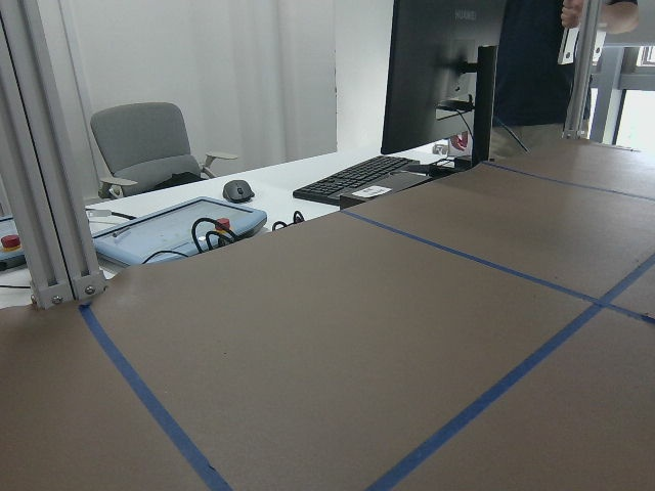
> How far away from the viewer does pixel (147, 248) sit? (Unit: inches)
31.9 in
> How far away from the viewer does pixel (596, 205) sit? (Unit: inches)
29.9 in
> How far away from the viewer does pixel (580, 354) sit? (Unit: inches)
16.0 in
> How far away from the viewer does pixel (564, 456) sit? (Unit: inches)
12.1 in
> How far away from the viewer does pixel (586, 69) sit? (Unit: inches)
43.7 in
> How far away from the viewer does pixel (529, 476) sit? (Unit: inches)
11.6 in
